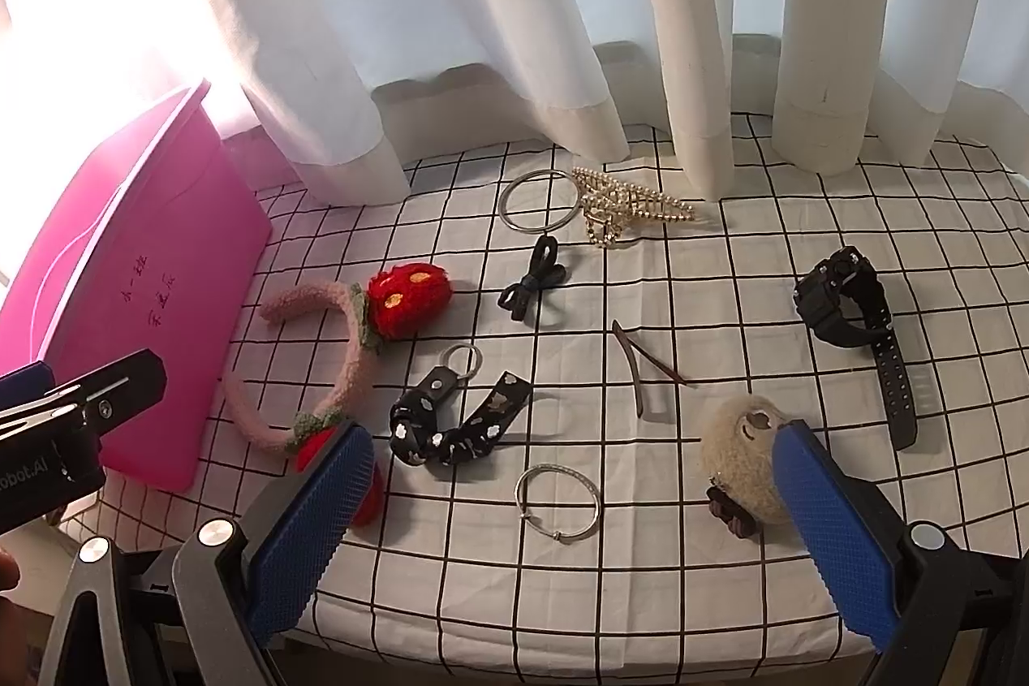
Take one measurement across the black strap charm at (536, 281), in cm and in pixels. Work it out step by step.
Actual span ≈ 6.2 cm
Edge pixels: (511, 319), (557, 250)
Span in pixels = √((557 - 511)² + (319 - 250)²) = 83 px
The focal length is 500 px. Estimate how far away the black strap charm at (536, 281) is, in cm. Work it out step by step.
Distance = focal length × actual span / span in pixels = 500 × 6.2 / 83 = 37.3 cm
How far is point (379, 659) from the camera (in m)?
0.25
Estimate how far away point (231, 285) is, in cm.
39.1
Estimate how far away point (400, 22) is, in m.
0.36
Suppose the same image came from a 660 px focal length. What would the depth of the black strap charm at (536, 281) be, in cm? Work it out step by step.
Distance = focal length × actual span / span in pixels = 660 × 6.2 / 83 = 49.3 cm
